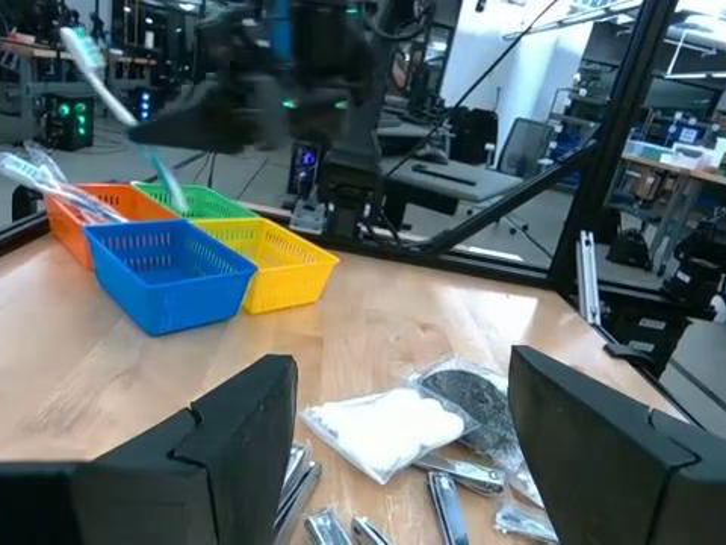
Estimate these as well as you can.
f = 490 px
dist point x=61, y=424 to point x=65, y=380?
(a) 0.010 metres
(b) 0.029 metres
(c) 0.017 metres
(d) 0.049 metres
Answer:
d
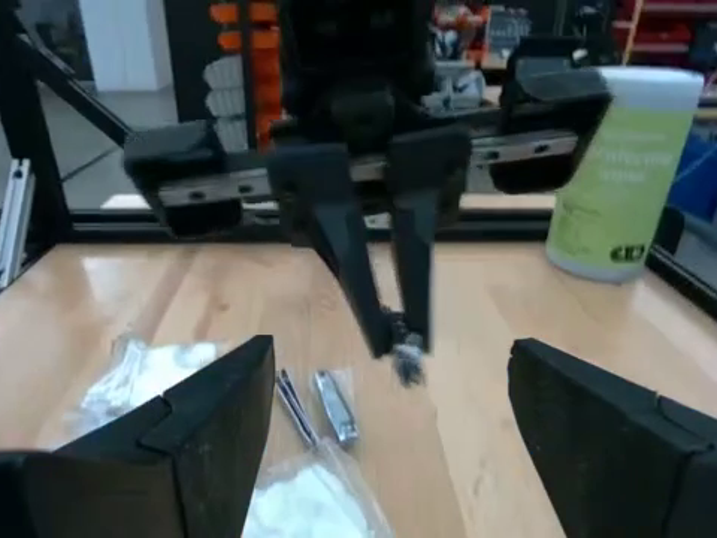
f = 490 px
dist point x=275, y=310 to point x=590, y=339?
(a) 0.291 metres
(b) 0.434 metres
Answer:
a
